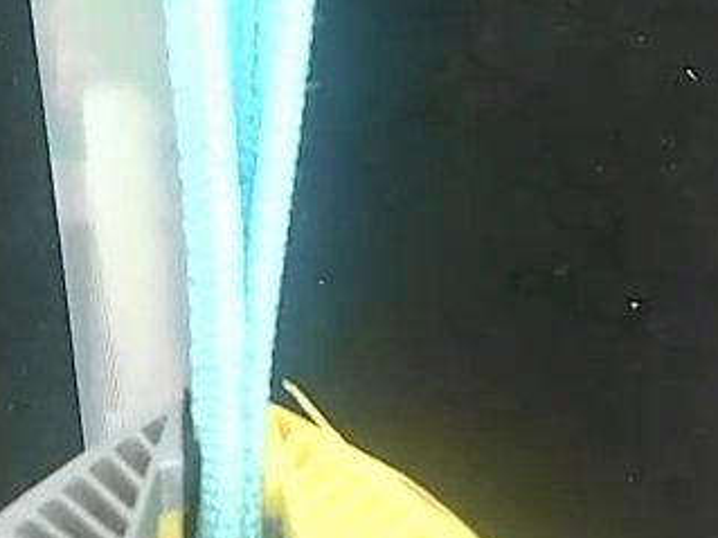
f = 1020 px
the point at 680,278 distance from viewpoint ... 10.3in
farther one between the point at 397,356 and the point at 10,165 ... The point at 397,356
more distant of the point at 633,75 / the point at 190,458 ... The point at 633,75
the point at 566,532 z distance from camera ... 10.2in
